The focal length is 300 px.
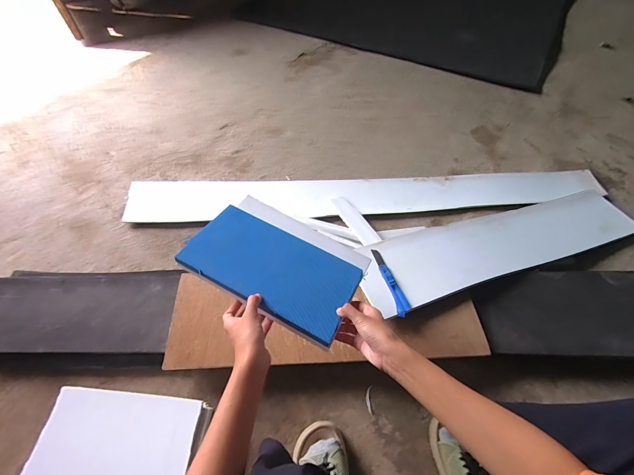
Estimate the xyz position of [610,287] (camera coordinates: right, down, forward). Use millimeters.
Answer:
(709, 123, 728)

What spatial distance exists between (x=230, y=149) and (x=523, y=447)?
110.7cm

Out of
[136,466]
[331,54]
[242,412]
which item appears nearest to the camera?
[242,412]

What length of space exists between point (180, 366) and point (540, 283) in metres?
0.86

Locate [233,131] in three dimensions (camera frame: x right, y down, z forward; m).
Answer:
(-0.326, -0.415, 1.153)

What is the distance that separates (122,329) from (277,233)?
1.499ft

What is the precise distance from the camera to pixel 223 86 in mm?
1337

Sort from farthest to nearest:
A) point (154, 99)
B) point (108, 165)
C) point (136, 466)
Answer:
1. point (154, 99)
2. point (108, 165)
3. point (136, 466)

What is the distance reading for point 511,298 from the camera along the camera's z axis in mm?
703

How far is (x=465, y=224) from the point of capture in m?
0.85

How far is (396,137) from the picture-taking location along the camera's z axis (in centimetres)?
109.7

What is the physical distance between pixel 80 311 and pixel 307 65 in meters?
1.38

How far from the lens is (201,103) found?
4.100ft

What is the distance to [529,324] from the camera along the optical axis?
2.242 feet

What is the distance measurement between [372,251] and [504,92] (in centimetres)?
104.4

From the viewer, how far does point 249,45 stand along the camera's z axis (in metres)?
1.62

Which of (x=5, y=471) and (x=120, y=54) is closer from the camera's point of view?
(x=5, y=471)

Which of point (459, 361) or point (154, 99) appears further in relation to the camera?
point (154, 99)

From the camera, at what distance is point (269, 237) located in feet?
1.75

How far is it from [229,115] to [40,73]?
3.733 ft

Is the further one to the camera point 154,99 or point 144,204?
point 154,99

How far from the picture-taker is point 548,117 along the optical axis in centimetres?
117.7

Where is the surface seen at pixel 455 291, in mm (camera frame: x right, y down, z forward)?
(324, 126, 697)
